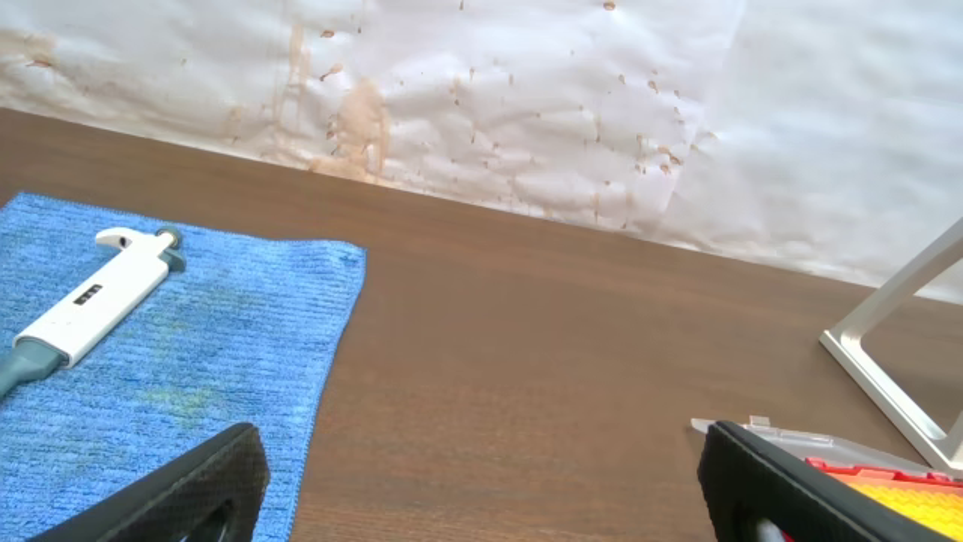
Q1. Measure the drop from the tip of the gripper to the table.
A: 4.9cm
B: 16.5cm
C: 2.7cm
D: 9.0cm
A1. B

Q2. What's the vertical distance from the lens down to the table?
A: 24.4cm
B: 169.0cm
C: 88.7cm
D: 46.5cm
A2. A

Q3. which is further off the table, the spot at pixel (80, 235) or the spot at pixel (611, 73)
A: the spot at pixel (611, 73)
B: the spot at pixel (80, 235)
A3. A

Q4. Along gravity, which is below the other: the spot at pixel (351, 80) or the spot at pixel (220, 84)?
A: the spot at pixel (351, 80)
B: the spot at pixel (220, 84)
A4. B

